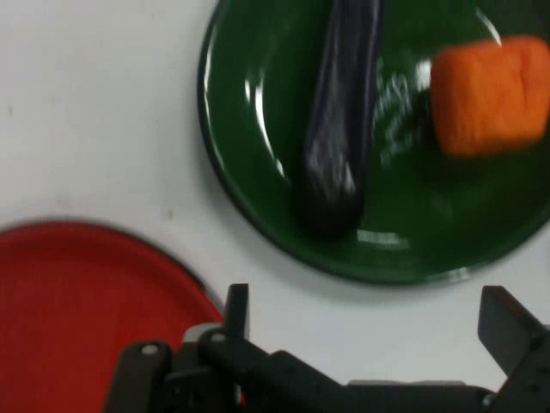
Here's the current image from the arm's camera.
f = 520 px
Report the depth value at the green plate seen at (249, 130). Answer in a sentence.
That's 30.4 cm.
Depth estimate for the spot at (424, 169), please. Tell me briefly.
Around 30.2 cm.
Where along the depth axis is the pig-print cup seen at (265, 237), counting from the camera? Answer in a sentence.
This photo doesn't show any pig-print cup.
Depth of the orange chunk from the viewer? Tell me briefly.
25.3 cm, roughly.
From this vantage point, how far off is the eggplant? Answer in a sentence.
Its depth is about 27.2 cm.
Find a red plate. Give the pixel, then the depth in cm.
(85, 311), 31.1 cm
